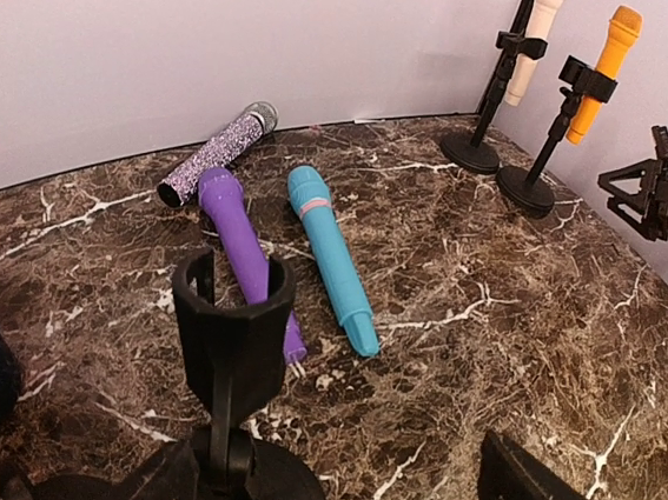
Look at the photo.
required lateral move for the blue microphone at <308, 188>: left
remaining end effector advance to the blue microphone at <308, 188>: 14.3 inches
